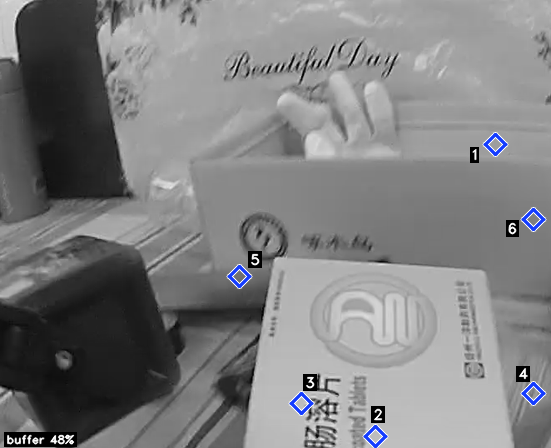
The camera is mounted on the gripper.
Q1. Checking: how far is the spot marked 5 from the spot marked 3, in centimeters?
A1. 23.5cm

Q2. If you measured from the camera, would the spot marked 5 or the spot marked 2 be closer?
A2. the spot marked 2

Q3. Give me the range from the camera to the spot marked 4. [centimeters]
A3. 27.2cm

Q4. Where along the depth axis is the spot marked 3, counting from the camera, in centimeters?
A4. 13.2cm

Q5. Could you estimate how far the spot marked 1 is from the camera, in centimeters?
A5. 46.9cm

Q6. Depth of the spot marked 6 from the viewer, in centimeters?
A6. 32.7cm

